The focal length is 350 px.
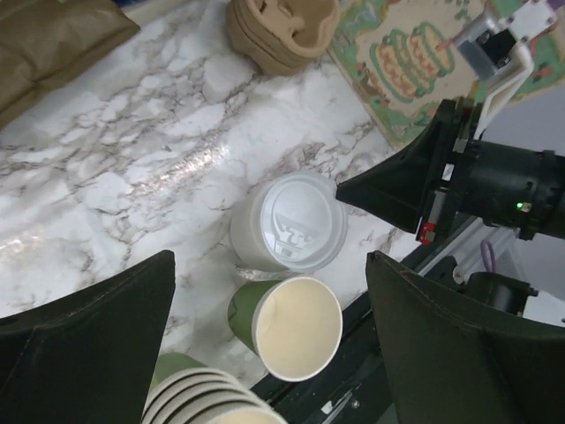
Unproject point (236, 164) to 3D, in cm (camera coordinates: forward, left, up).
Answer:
(40.2, 5.7, 6.0)

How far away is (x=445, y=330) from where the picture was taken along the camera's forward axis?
7.7 cm

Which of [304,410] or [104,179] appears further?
[304,410]

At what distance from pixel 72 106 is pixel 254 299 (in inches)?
9.81

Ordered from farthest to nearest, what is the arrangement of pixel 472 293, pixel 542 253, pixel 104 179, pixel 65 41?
pixel 542 253 → pixel 472 293 → pixel 104 179 → pixel 65 41

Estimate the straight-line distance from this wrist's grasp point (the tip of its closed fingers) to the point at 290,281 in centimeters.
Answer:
15.6

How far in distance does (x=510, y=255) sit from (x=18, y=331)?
0.78 metres

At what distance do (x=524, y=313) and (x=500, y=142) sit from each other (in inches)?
14.08

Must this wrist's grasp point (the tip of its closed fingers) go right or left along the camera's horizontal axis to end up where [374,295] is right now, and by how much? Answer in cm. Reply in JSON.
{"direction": "right", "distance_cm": 4.2}

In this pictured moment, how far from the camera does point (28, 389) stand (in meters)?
0.07

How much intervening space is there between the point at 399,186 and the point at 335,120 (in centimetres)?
22.8

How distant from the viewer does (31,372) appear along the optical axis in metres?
0.07

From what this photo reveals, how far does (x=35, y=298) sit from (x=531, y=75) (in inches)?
20.78

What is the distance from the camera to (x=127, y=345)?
0.341 feet

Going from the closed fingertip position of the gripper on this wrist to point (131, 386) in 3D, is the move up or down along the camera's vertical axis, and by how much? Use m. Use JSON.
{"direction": "down", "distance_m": 0.034}

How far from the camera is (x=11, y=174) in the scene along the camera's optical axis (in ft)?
0.97

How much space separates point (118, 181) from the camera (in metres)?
0.34

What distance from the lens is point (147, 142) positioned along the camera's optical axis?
355 mm

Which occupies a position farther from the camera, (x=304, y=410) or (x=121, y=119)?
(x=304, y=410)

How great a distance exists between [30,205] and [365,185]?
11.61 inches

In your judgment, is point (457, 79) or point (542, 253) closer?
point (457, 79)

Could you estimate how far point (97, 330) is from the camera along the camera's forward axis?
0.09 m

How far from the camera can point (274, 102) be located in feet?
1.43

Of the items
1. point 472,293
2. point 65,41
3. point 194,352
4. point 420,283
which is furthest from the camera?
point 472,293

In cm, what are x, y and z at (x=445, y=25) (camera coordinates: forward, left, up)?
(37.6, -17.7, 21.0)

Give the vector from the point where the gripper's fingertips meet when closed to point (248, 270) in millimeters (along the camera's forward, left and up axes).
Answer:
(248, 35, -44)

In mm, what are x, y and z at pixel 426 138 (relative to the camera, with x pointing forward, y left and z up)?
(245, -101, 56)
